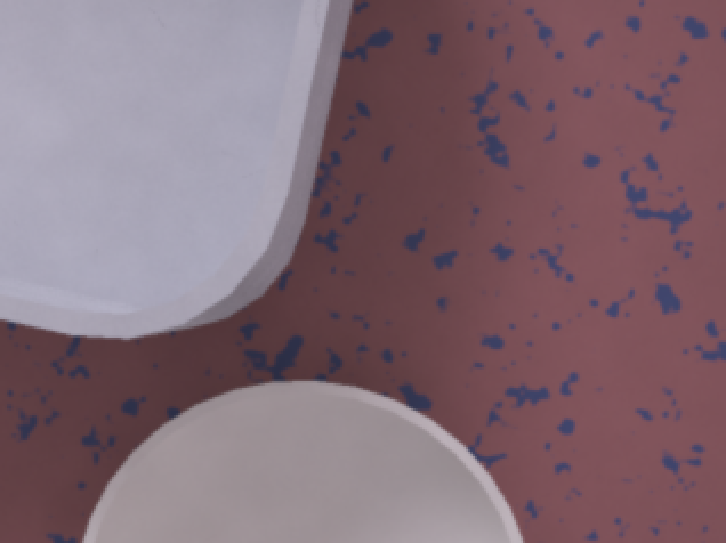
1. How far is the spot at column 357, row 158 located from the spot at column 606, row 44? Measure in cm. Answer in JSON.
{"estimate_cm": 7.6}
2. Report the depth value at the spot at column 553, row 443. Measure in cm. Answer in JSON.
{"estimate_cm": 24.1}
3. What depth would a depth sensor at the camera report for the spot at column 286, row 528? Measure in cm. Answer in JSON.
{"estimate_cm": 23.5}
